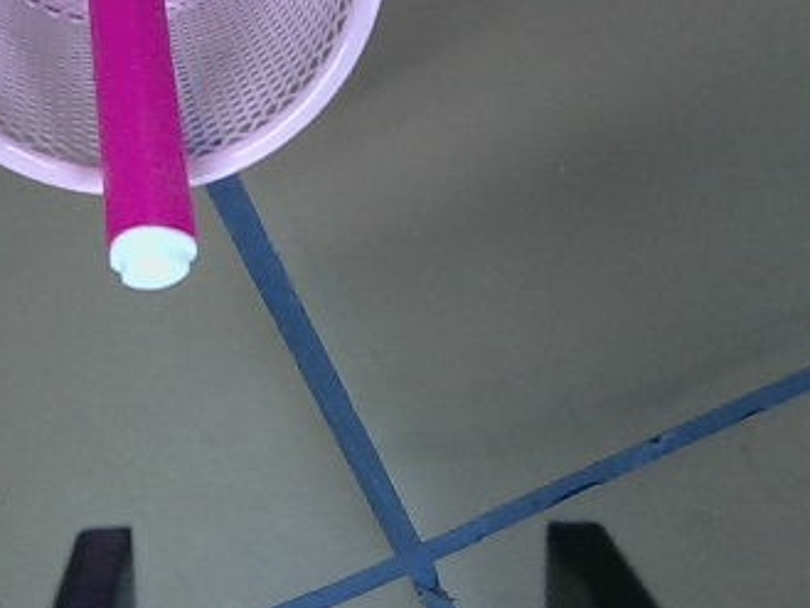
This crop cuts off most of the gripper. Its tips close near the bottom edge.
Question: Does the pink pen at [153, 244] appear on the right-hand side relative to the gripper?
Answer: nope

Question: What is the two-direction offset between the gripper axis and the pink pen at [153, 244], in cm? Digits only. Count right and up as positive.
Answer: [-2.8, 4.4]

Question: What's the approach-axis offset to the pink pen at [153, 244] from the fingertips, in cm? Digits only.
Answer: 2.6

